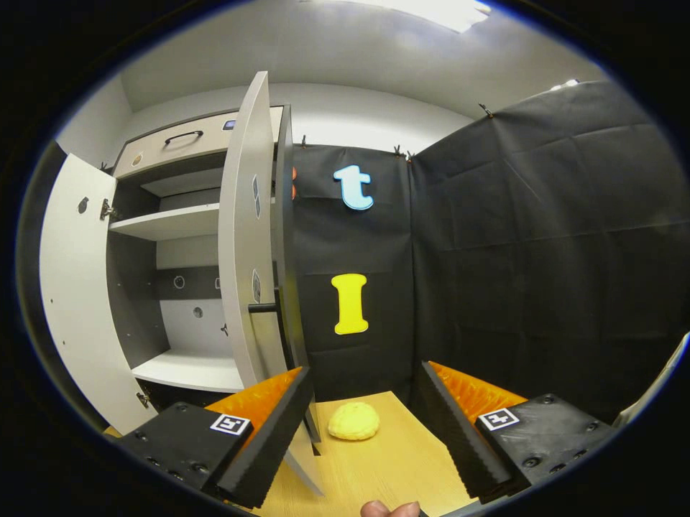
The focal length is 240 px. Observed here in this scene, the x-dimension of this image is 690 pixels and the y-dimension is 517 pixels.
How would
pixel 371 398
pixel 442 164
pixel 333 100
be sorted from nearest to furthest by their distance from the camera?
pixel 371 398 → pixel 442 164 → pixel 333 100

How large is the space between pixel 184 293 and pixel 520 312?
1164mm

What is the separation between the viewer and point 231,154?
0.183m

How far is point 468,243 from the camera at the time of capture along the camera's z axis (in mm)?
833

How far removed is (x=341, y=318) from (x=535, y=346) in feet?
2.753

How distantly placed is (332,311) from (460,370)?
26.60 inches

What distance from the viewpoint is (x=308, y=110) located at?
48.28 inches

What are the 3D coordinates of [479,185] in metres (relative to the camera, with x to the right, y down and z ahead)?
(0.524, -0.333, 0.757)

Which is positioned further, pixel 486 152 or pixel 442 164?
pixel 442 164

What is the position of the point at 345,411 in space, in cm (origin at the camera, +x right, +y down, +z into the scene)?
(-0.9, 58.0, 61.3)

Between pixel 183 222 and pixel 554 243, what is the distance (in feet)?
3.410

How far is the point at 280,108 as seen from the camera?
0.458 meters

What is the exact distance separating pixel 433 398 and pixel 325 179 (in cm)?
114.8

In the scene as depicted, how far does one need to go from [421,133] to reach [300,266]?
141.9 cm

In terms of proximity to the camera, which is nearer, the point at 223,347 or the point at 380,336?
the point at 223,347

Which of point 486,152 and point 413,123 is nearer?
point 486,152

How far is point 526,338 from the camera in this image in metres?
0.547

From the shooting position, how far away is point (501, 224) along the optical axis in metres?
0.676

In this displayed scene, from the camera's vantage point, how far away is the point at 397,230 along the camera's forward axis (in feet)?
3.842

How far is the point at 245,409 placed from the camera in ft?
0.261

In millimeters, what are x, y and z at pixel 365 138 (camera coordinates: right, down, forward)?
(115, -846, 1251)

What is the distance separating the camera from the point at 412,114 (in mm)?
1481

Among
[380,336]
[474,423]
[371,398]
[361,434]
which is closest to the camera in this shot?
[474,423]
